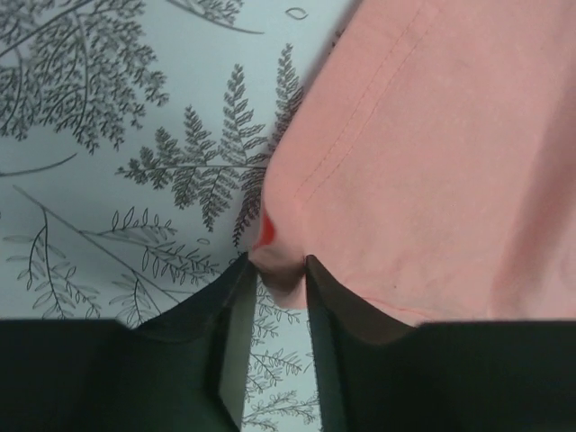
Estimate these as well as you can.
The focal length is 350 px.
Prompt: Along the viewing direction, how far away is pixel <175, 270>?
Response: Depth: 144 millimetres.

Prompt: Which is the more distant of pixel <319, 139> and pixel <337, 411>?
Response: Probably pixel <319, 139>.

Prompt: What's the spatial distance between pixel <31, 99> and pixel <319, 139>?
Response: That's roughly 93 millimetres.

Prompt: Out of pixel <184, 107> and pixel <304, 310>, which one is the farther away?
Response: It would be pixel <304, 310>.

Prompt: Tell me how far into the scene pixel <212, 139> sits, measured from the camera.
Response: I'd say 123 millimetres.

Prompt: What is the true 3D distance from pixel <337, 411> to pixel <184, 107>?
Response: I'd say 98 millimetres.

